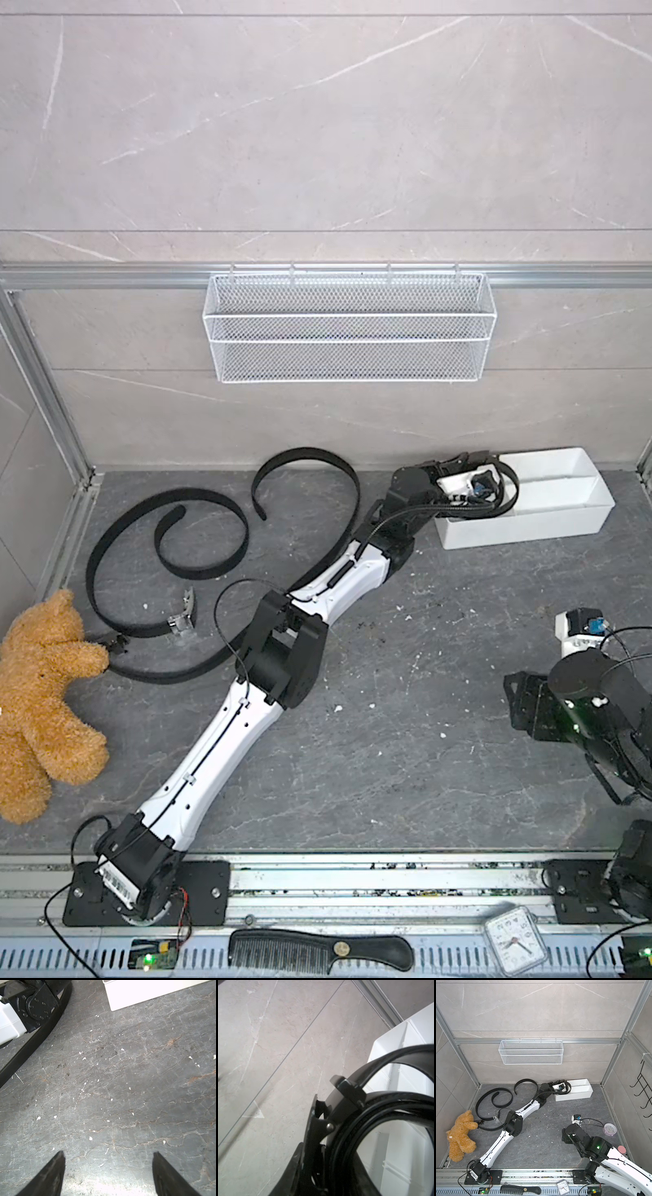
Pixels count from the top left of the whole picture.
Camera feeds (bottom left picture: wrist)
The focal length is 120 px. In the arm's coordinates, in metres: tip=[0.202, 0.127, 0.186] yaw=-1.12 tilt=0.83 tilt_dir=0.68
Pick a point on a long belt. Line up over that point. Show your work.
Long belt: at (28, 1044)
Spot straight below the gripper: (131, 1142)
Gap right in the picture ≈ -0.304 m
Gap up in the picture ≈ 0.260 m
Picture right, in the arm's axes = (cos(yaw), sin(yaw)) = (cos(-1.12), sin(-1.12)) = (0.436, -0.900)
Picture up, in the arm's axes = (-sin(yaw), cos(yaw)) = (0.900, 0.436)
Move = gap right × picture right + gap up × picture up = -0.304 × (0.436, -0.900) + 0.260 × (0.900, 0.436) = (0.101, 0.387) m
Target = tip + move = (0.202, 0.127) + (0.101, 0.387) = (0.303, 0.514) m
Length of the move = √(0.101² + 0.387²) = 0.400 m
Lined up before moving (within 0.02 m)? 0.400 ≥ 0.02, so no
